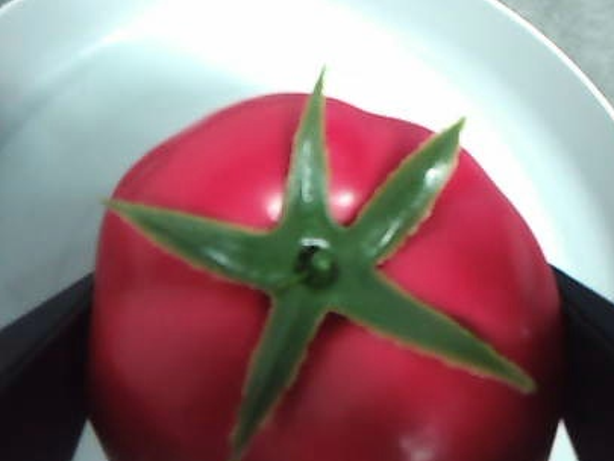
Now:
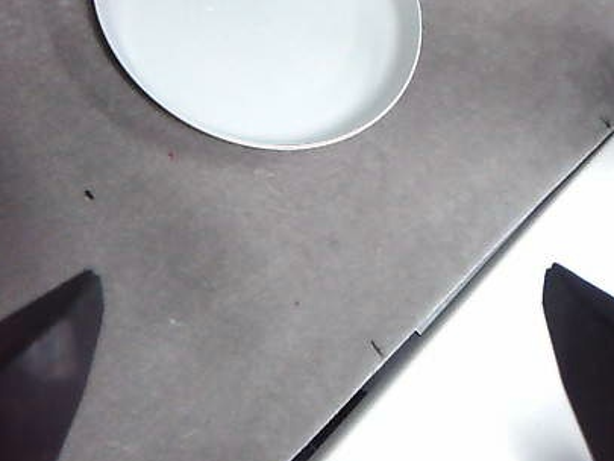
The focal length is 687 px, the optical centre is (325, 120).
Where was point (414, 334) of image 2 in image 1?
out of view
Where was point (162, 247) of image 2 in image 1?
out of view
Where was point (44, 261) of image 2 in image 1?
out of view
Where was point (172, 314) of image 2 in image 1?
out of view
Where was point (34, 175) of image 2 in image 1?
out of view
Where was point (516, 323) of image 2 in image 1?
out of view
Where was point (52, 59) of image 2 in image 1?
out of view
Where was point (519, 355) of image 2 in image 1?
out of view
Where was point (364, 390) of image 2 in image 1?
out of view
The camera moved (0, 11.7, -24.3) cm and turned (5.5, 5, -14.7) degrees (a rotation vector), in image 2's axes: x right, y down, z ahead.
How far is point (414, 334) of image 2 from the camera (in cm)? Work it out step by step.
Match in image 1: out of view, so can't triangulate
Depth by eye ~ 35.4 cm
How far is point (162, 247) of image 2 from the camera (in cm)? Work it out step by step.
Match in image 1: out of view, so can't triangulate
Depth by eye ~ 32.7 cm
